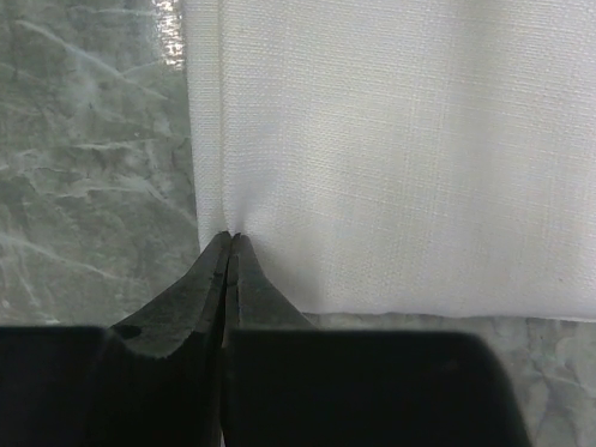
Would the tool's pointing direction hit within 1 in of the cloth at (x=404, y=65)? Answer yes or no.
No.
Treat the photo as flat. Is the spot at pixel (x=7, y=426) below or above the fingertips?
Below.
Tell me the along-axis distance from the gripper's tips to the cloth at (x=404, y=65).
Approximately 34 mm.
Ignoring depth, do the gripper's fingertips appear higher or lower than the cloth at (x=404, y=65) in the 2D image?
Lower.
